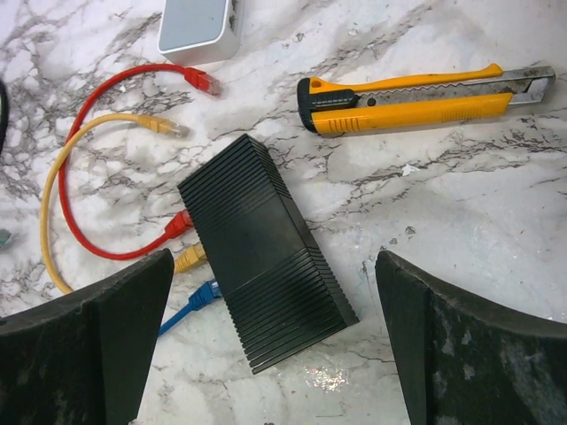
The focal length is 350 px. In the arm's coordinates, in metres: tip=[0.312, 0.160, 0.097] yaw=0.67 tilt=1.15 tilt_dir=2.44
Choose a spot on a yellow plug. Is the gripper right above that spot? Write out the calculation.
Yellow plug: pixel (196, 256)
Going straight down, the gripper lands at: (317, 269)
Error right in the picture ~ -0.093 m
Error up in the picture ~ 0.014 m
Picture right, in the arm's axes = (cos(yaw), sin(yaw)) = (cos(0.67), sin(0.67)) = (0.784, 0.621)
Picture up, in the arm's axes = (-sin(yaw), cos(yaw)) = (-0.621, 0.784)
Move = error right * picture right + error up * picture up = -0.093 * (0.784, 0.621) + 0.014 * (-0.621, 0.784) = (-0.082, -0.047) m
New position = tip + move = (0.312, 0.160) + (-0.082, -0.047) = (0.230, 0.113) m
Length of the move = sqrt((-0.082)**2 + (-0.047)**2) = 0.095 m
Lined up (within 0.02 m)? 0.095 >= 0.02, so no
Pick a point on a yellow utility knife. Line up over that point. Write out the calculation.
Yellow utility knife: pixel (428, 97)
Going straight down, the gripper lands at: (317, 269)
Error right in the picture ~ 0.069 m
Error up in the picture ~ 0.096 m
Picture right, in the arm's axes = (cos(yaw), sin(yaw)) = (cos(0.67), sin(0.67)) = (0.784, 0.621)
Picture up, in the arm's axes = (-sin(yaw), cos(yaw)) = (-0.621, 0.784)
Move = error right * picture right + error up * picture up = 0.069 * (0.784, 0.621) + 0.096 * (-0.621, 0.784) = (-0.006, 0.118) m
New position = tip + move = (0.312, 0.160) + (-0.006, 0.118) = (0.306, 0.278) m
Length of the move = sqrt((-0.006)**2 + 0.118**2) = 0.118 m
Lined up before the move (within 0.02 m)? 0.118 >= 0.02, so no
